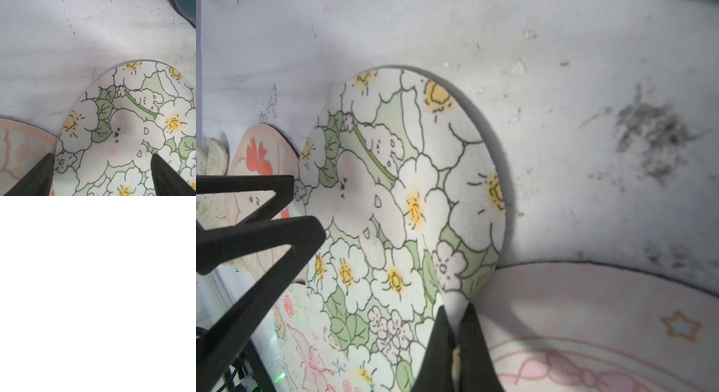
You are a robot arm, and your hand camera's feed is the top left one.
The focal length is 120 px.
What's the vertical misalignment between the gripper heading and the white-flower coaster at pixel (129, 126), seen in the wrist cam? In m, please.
0.011 m up in the tool frame.
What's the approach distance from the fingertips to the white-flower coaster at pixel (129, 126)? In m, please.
0.026 m.
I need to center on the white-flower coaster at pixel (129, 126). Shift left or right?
Hmm, right.
